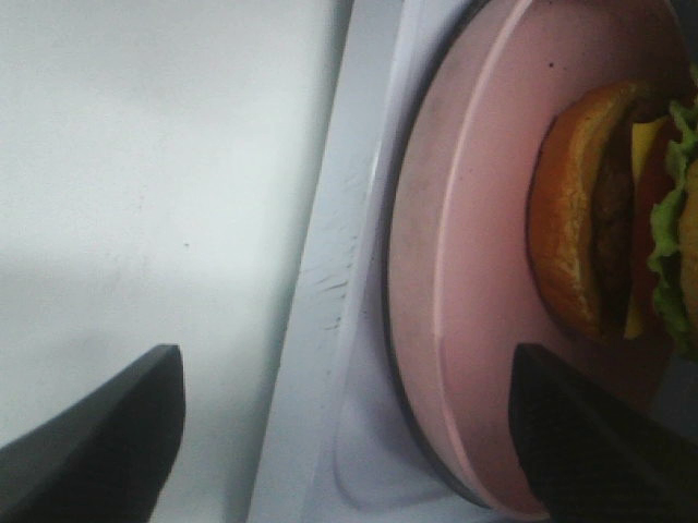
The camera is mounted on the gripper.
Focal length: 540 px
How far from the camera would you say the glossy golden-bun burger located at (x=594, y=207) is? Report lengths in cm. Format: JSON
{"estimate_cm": 21.7}
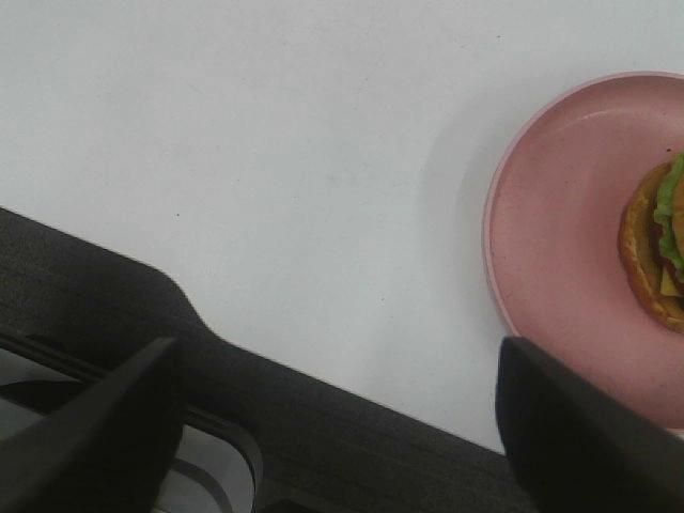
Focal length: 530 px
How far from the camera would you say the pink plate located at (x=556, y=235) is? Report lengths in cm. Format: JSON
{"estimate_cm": 31.9}
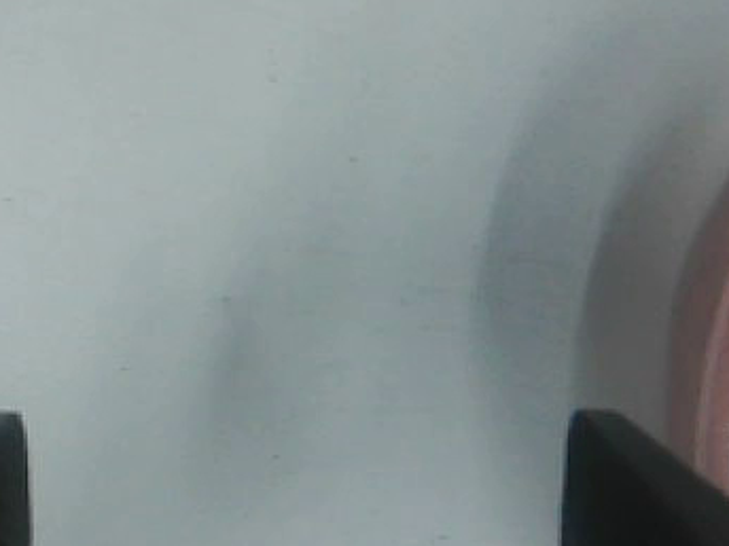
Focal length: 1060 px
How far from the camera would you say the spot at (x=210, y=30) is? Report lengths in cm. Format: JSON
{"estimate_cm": 22.1}
